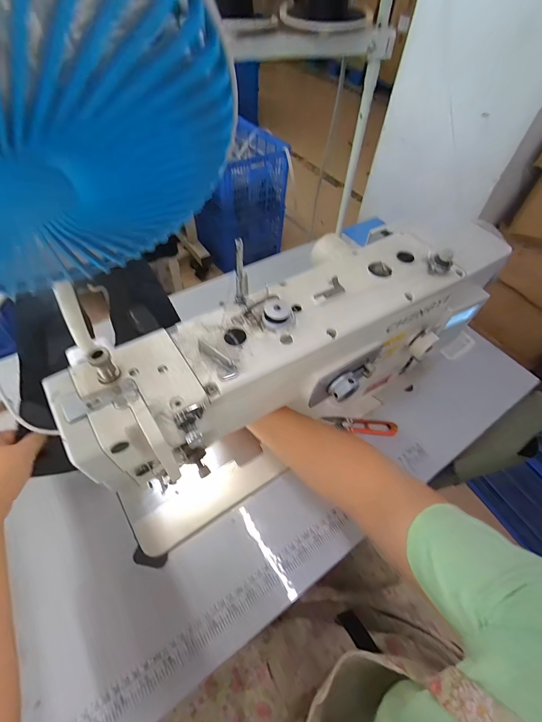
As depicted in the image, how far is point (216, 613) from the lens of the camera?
0.366m

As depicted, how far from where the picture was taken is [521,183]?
1111 mm

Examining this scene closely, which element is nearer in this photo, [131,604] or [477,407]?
[131,604]

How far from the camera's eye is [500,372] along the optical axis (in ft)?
2.072

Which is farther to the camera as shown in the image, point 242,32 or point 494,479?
point 494,479

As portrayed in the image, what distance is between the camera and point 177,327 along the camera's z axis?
313 millimetres

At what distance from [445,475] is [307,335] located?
0.377 metres

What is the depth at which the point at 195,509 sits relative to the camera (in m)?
0.430

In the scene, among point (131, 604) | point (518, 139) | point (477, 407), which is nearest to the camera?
point (131, 604)

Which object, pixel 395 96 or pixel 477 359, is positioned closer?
pixel 477 359

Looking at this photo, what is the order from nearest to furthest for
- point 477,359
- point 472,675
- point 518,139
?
point 472,675 → point 477,359 → point 518,139

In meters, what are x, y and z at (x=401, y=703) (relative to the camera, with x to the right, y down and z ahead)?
(0.099, 0.262, 0.250)

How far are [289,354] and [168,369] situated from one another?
108 millimetres

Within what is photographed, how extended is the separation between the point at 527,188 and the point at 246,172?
1.086 metres

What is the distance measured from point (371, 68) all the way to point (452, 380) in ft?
1.938

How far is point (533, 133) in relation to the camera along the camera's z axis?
97.7 centimetres

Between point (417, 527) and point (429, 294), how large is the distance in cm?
24.8

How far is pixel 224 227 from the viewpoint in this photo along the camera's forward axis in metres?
1.595

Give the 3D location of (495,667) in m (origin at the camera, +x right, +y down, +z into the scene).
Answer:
(0.146, 0.199, 0.212)

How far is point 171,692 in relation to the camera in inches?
12.92

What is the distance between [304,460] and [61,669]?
326mm

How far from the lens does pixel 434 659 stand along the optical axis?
16.87 inches

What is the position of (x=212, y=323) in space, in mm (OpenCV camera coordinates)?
(-56, -37, 316)
